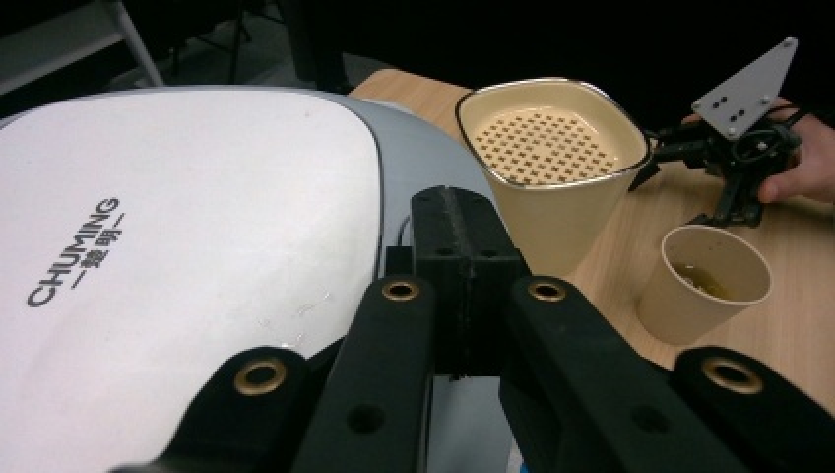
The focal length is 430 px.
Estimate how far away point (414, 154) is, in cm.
14.2
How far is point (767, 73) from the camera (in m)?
0.350
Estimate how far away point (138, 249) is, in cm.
11.5
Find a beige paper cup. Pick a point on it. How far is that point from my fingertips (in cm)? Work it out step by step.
Where the fingertips would meet: at (436, 218), depth ≈ 10.8 cm
Beige paper cup: at (707, 280), depth ≈ 35.5 cm
Forward = object depth - fingertip depth = 35.5 - 10.8 = 24.7 cm
Right of the fingertips ≈ 23.8 cm
Down from the fingertips ≈ 4.1 cm
Total distance = sqrt(forward^2 + right^2 + down^2) = sqrt(24.7^2 + 23.8^2 + 4.1^2) = 34.5 cm
